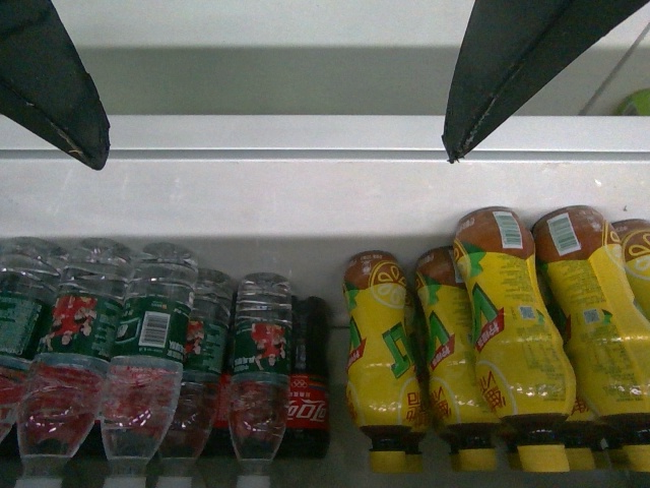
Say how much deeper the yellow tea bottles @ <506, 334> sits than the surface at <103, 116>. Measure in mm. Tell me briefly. Around 204 millimeters, I think.
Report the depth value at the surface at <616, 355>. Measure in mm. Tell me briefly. Around 293 millimeters.
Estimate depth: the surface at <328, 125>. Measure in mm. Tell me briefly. Looks like 313 millimeters.
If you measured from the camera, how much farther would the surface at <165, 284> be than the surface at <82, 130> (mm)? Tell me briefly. The gap is 308 millimeters.
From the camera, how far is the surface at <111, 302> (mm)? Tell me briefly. The camera is 389 millimeters from the surface at <111, 302>.
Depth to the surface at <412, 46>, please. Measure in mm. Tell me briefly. Depth: 512 millimeters.
